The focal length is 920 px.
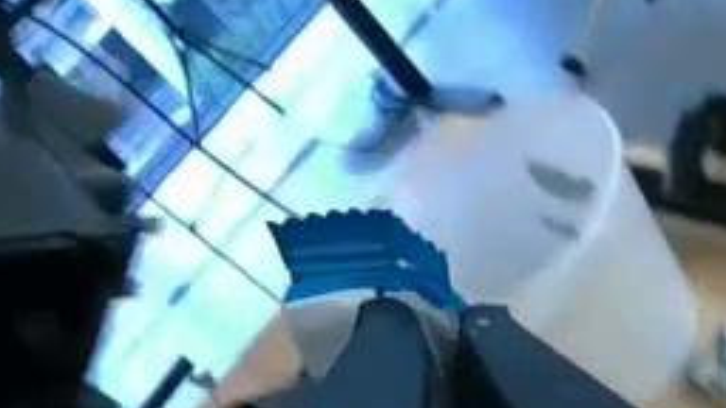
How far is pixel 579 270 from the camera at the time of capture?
39.2 centimetres

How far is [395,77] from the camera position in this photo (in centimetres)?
273.7

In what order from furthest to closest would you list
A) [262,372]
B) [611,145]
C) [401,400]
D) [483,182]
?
1. [262,372]
2. [483,182]
3. [611,145]
4. [401,400]

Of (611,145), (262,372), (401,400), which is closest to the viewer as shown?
(401,400)

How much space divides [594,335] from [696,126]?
16.5cm

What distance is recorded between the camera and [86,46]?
3.462 m

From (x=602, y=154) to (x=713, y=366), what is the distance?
0.372 feet

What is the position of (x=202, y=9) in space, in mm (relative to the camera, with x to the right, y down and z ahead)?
(-612, -742, 3503)

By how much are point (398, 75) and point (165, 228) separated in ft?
3.843

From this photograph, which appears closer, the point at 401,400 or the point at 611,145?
the point at 401,400

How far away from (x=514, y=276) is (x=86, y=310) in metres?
0.379

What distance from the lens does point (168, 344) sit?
2.778 meters

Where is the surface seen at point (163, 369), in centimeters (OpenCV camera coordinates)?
(-58.2, 48.2, 269.0)

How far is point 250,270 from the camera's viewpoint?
2765mm

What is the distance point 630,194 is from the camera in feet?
1.365

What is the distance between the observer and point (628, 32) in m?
2.353

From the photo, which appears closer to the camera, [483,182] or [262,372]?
[483,182]

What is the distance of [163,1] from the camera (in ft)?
11.351

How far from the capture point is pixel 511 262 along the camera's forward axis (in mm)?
537

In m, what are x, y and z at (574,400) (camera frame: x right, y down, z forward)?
(0.018, 0.017, 0.079)

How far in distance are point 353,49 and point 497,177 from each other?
2934 millimetres

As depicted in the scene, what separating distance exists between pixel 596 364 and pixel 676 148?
151mm

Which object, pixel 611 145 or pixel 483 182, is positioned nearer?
pixel 611 145
